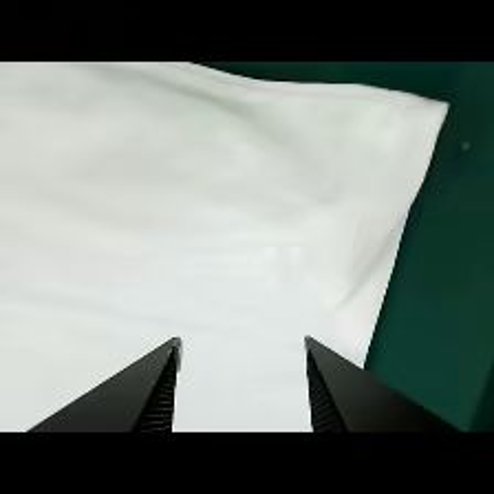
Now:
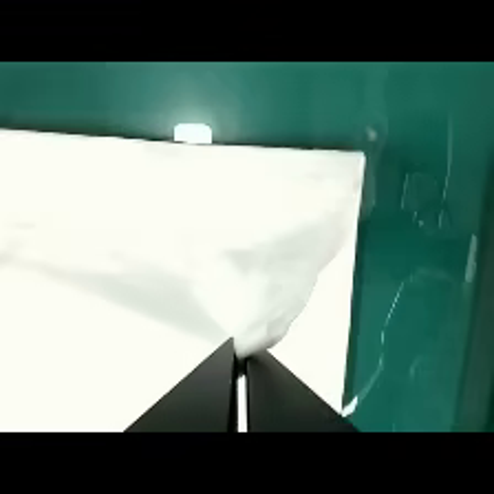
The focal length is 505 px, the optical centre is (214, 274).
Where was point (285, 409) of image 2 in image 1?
on the gripper
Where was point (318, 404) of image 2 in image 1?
on the gripper
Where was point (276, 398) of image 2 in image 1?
on the gripper
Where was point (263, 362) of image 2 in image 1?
on the gripper
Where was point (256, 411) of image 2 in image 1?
on the gripper
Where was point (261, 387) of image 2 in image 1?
on the gripper
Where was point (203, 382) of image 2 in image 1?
on the gripper
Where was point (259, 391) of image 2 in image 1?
on the gripper
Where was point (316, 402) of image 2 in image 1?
on the gripper
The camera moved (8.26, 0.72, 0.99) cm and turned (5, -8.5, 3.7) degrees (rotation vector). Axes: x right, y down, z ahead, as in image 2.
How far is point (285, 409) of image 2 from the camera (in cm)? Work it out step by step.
Match in image 1: it moves with the camera, so can't triangulate
Depth by eye ≈ 11.4 cm
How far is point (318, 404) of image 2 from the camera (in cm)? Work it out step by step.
Match in image 1: it moves with the camera, so can't triangulate
Depth by eye ≈ 11.7 cm
